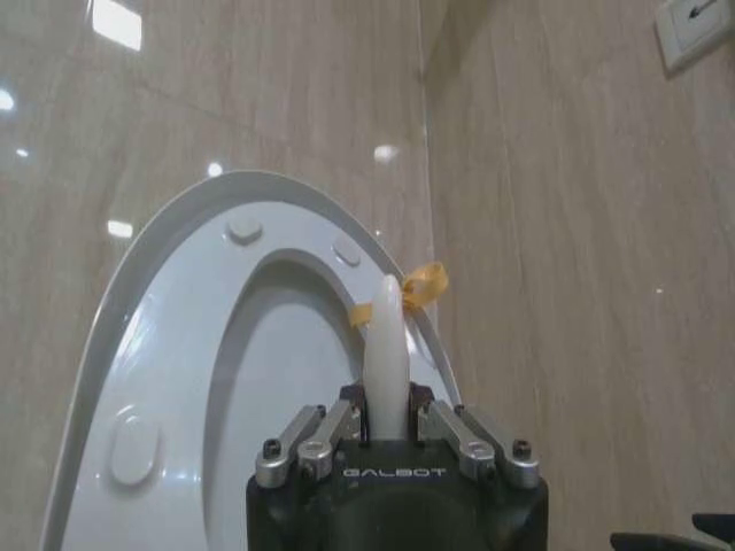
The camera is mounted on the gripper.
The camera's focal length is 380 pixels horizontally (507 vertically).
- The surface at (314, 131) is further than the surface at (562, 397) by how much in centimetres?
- 21.6 cm.
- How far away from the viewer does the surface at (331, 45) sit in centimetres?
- 97.0 cm.
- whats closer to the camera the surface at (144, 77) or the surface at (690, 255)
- The surface at (690, 255).
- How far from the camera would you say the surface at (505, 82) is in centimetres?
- 88.1 cm.
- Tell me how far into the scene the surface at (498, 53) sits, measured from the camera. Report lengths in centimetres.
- 91.5 cm.
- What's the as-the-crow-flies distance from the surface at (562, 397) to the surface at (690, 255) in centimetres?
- 25.3 cm.
